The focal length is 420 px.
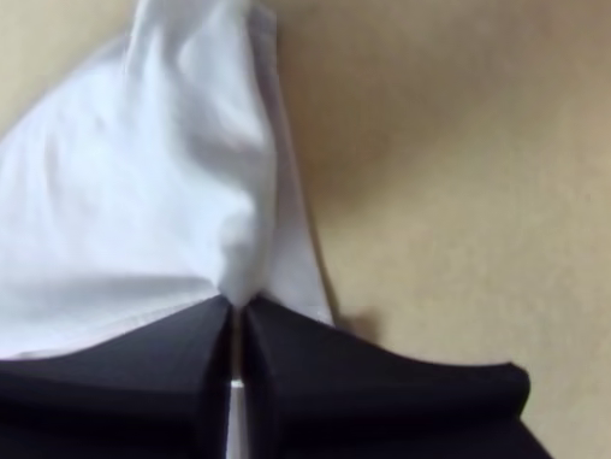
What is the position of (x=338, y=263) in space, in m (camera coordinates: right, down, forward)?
(0.012, 0.012, 0.144)

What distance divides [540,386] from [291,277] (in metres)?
0.110

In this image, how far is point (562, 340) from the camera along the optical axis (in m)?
0.133

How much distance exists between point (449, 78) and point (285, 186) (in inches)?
2.71

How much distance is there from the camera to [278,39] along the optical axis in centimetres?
13.7

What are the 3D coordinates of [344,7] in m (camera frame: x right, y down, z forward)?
(0.017, -0.079, 0.134)

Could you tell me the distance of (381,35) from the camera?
0.436 feet

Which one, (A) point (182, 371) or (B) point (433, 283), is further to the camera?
(B) point (433, 283)

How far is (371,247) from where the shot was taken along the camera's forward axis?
0.465 feet

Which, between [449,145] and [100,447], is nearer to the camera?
[100,447]

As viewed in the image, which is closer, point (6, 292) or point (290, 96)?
point (290, 96)

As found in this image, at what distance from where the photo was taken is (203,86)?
0.130 meters

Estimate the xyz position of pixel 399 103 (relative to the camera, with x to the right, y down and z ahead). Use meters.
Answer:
(0.033, -0.042, 0.135)

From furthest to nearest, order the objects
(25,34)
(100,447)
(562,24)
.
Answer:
(25,34), (562,24), (100,447)

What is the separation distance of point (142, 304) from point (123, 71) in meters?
0.090

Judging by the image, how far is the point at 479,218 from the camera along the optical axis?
135 millimetres

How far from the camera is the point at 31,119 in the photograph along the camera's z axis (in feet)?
0.499

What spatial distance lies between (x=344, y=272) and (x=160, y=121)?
83 millimetres

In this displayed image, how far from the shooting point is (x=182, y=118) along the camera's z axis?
0.131m

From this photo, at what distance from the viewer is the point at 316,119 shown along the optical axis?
5.51 inches

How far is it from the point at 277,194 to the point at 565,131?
0.356 feet

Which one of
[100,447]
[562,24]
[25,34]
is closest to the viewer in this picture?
[100,447]
